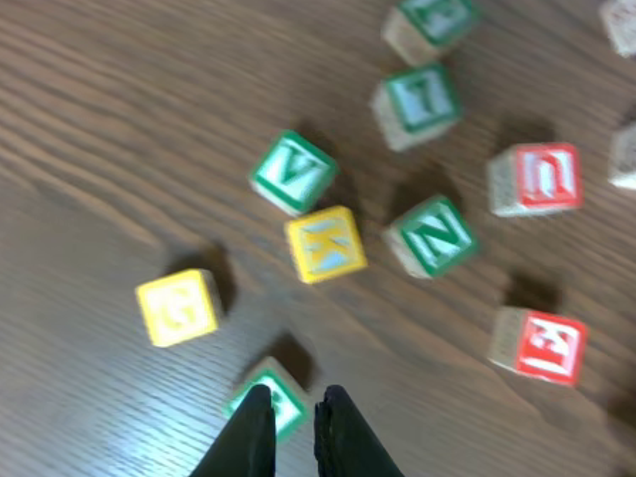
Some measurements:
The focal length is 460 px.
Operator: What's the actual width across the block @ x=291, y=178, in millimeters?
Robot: That'd be about 33 millimeters.
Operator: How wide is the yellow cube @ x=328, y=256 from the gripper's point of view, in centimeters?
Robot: Around 3.2 centimeters across.
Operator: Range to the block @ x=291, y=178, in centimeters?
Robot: The camera is 21.9 centimeters from the block @ x=291, y=178.
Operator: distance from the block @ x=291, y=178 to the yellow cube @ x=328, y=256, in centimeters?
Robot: ~4.1 centimeters
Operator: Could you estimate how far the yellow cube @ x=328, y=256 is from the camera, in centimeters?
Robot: Estimated at 21.7 centimeters.
